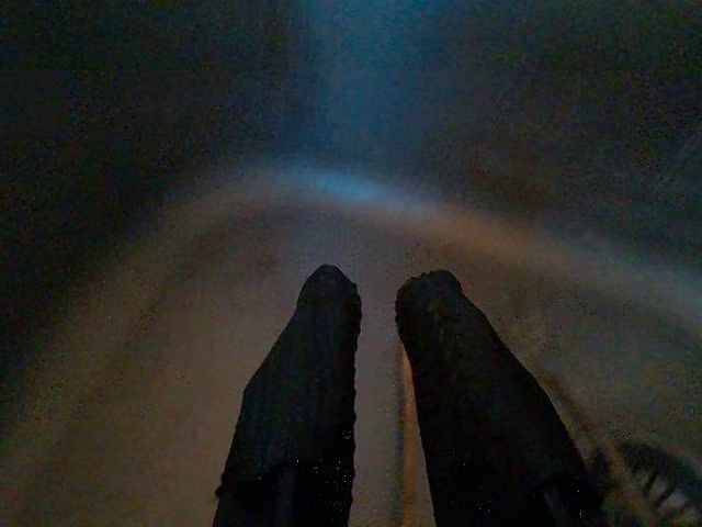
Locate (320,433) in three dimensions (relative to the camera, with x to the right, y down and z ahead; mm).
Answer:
(-4, 24, 60)

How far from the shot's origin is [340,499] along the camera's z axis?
0.062 m

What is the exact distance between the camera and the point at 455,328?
76 millimetres

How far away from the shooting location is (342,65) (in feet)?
0.851

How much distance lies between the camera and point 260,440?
60 mm

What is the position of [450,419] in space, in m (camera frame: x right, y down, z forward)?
(0.015, 0.024, 0.065)

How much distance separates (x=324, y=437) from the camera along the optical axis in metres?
0.060

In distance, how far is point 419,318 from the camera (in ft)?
0.274

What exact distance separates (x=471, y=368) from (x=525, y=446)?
0.045 feet

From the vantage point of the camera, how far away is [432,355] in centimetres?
7.5

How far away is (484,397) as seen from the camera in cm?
6.3

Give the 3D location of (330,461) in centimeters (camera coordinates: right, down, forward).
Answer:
(-0.3, 2.8, 5.9)

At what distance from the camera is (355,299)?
0.317 ft
